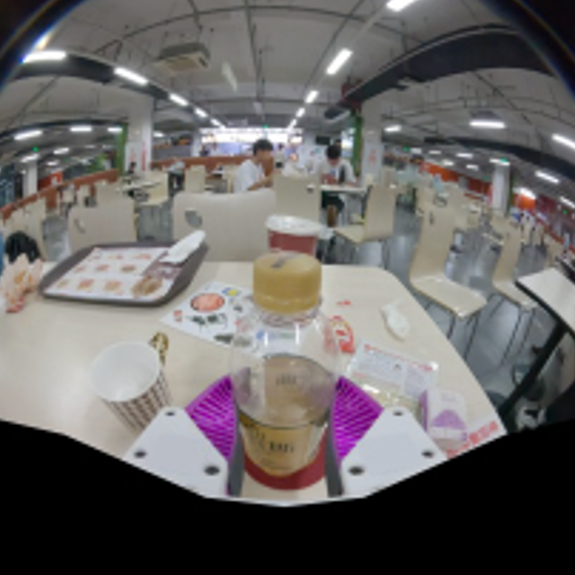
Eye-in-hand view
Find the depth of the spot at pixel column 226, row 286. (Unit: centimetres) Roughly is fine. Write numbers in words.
forty-five centimetres
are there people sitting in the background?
Yes, at least two people are seated farther back in the room.
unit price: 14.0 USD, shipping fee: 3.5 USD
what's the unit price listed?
14.0 USD
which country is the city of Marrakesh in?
Marrakesh is in Morocco.
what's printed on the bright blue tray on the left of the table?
The tray on the left is dark brownish-grey, not bright blue.
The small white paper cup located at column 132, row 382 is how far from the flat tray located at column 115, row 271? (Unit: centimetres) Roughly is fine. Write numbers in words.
thirty-four centimetres
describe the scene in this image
A fisheye view from a gripper with purple fingers at a clear bottle on a cafeteria table, with cups, a tray and wrappers around it and rows of pale chairs behind.
